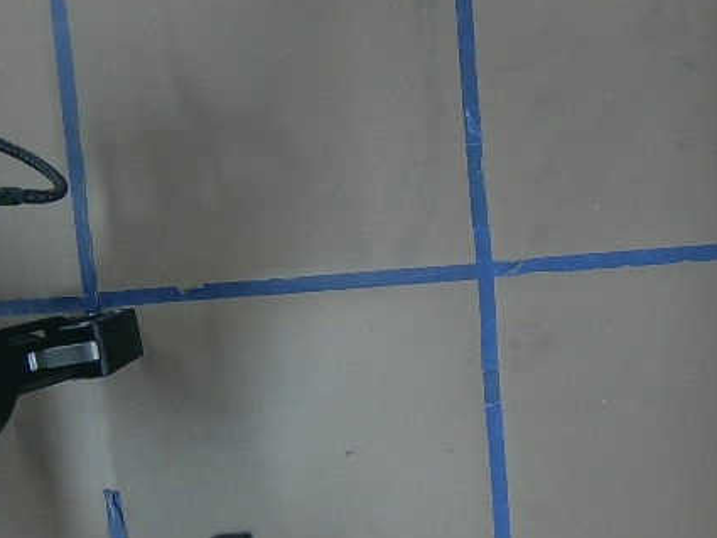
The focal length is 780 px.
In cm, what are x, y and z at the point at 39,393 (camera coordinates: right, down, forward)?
(-20.1, 7.9, 51.7)

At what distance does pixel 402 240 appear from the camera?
0.482 metres

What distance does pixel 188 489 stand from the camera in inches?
20.24

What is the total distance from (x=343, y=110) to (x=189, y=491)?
0.854 ft

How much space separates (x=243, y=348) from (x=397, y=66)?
0.649 ft

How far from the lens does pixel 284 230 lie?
1.605 ft

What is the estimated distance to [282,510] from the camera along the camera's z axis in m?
0.509

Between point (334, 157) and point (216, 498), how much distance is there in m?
0.230

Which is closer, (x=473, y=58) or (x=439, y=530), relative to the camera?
(x=473, y=58)

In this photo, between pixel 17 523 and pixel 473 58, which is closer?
pixel 473 58

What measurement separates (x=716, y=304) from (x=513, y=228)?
0.133 meters

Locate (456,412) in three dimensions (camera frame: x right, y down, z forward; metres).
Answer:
(0.061, 0.090, 0.490)

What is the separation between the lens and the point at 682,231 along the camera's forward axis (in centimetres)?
46.3

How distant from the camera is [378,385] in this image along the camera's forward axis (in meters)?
0.494

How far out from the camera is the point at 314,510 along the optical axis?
50.7 centimetres

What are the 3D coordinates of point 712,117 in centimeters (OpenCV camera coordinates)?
(21.2, -9.1, 45.4)

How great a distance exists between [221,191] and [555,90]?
212 millimetres

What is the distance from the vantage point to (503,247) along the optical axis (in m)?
0.476

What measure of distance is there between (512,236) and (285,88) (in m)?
0.164

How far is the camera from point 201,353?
19.81 inches
